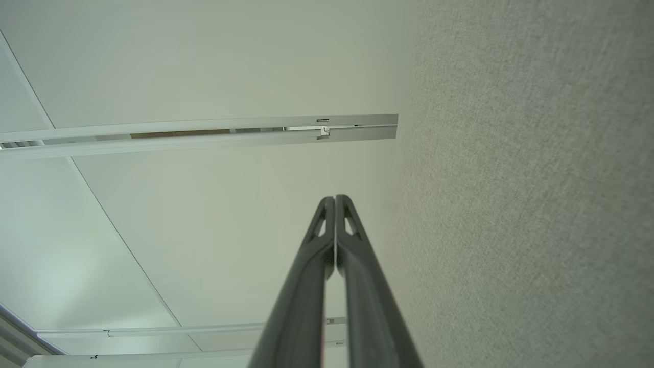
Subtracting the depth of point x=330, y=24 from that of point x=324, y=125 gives thirteen centimetres.
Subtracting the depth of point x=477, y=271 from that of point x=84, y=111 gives forty-six centimetres.
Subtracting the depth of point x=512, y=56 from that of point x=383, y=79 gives fifty-one centimetres.
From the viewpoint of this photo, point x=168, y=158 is seventy-four centimetres away.
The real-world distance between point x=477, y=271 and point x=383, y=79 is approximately fifty-eight centimetres.
